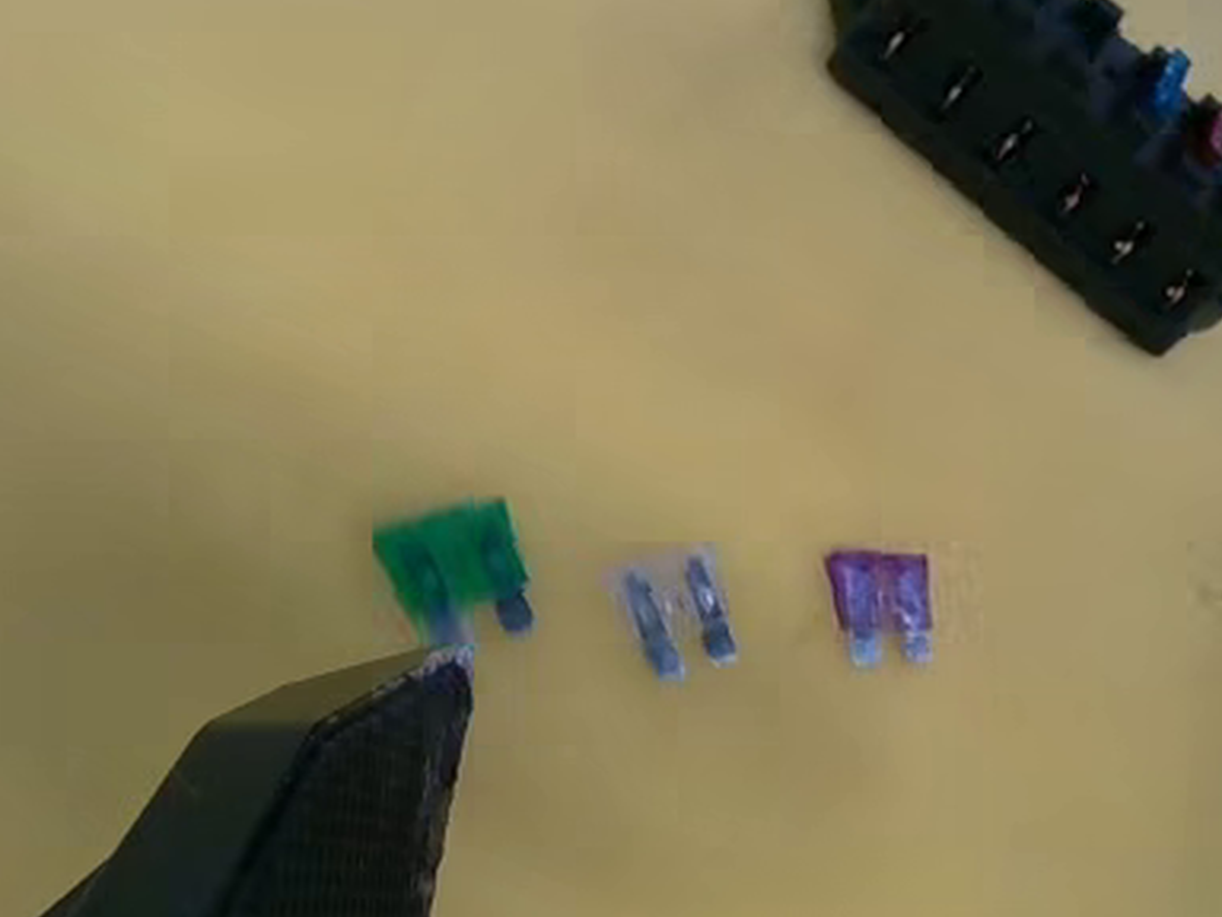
If someone named the wrong side of the green fuse located at <456, 568> for the grey fuse located at <673, 609> from the camera's view, which side would a correction say: right or left?
a: left b: right
b

Suppose the grey fuse located at <673, 609> is centered in the frame; which way should the camera turn to center the green fuse located at <456, 568> instead, right or left?
a: right b: left
b

